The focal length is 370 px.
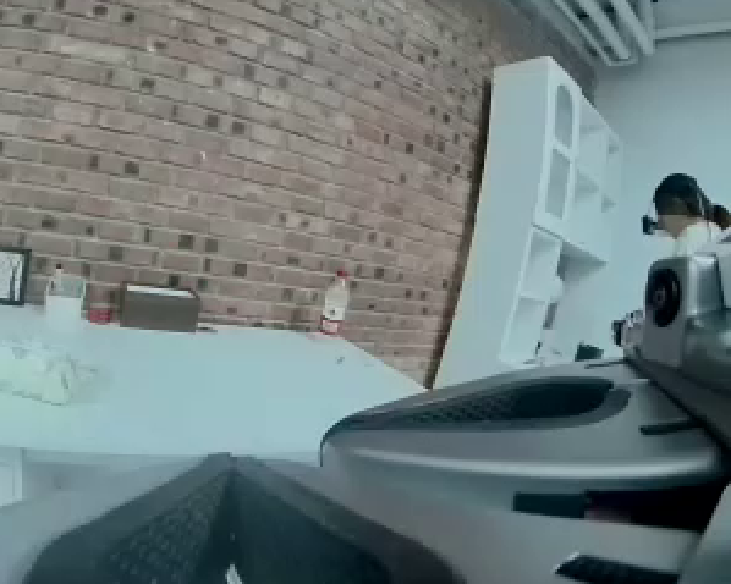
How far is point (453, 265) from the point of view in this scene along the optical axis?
1626mm

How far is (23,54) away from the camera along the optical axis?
1.752ft

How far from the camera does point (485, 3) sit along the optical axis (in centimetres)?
152.0

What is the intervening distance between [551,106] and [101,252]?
5.326 feet

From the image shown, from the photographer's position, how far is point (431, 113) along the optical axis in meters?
1.393

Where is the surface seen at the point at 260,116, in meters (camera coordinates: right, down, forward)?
(-0.278, -0.515, 0.976)

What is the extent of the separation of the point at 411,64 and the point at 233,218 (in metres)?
0.901

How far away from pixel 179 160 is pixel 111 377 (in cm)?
62.1

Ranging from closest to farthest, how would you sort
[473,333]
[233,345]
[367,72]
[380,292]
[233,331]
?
[233,345] < [233,331] < [367,72] < [380,292] < [473,333]

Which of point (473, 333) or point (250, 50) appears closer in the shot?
point (250, 50)

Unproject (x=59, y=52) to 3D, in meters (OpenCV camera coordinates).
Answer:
(-0.704, -0.618, 0.593)

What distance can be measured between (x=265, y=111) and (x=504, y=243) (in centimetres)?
99.4

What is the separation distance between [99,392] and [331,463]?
1.763ft

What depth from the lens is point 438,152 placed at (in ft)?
4.754

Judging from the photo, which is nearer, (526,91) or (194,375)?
(194,375)

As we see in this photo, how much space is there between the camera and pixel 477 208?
1.557m

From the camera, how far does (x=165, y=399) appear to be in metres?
0.523

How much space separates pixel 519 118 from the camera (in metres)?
1.426

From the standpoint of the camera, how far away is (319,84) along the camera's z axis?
107.3 centimetres

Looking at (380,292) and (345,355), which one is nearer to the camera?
(345,355)

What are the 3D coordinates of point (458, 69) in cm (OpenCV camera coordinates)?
(43.1, -89.4, 145.2)

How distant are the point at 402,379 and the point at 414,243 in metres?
0.629

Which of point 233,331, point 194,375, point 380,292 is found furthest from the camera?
point 380,292
